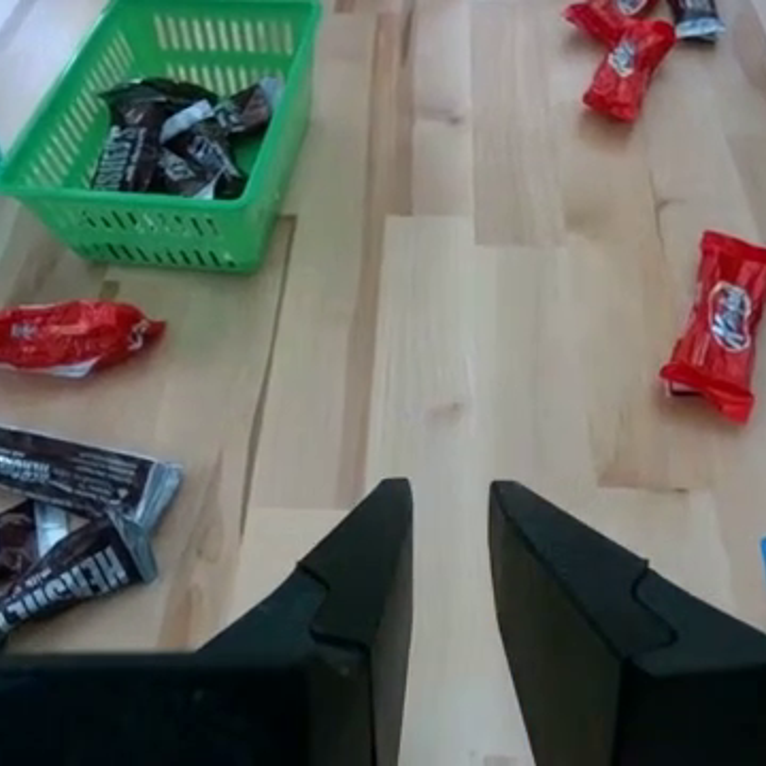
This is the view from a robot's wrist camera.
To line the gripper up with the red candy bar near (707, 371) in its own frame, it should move 4.5 inches to the right and 1.2 inches down.
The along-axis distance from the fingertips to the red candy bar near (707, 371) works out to 6.3 inches.
